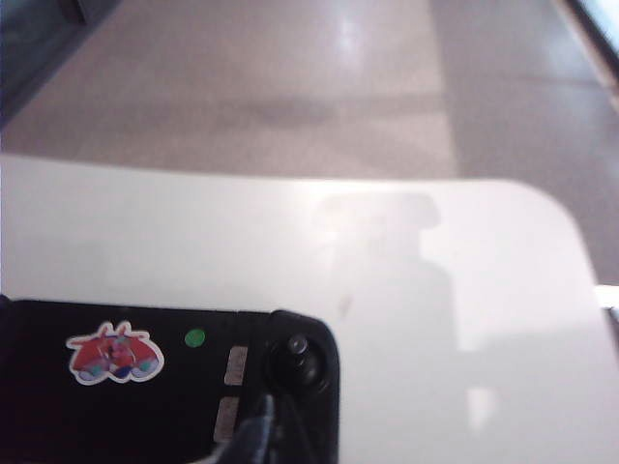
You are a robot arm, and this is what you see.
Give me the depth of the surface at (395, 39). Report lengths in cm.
It's 208.6 cm away.
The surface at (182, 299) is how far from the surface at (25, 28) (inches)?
That's roughly 77.1 in.
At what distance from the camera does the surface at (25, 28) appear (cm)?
Maybe 170.9 cm.
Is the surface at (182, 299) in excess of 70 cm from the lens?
No.
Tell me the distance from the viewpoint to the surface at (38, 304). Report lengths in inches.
9.5 in, roughly.
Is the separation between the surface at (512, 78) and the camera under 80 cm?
No.
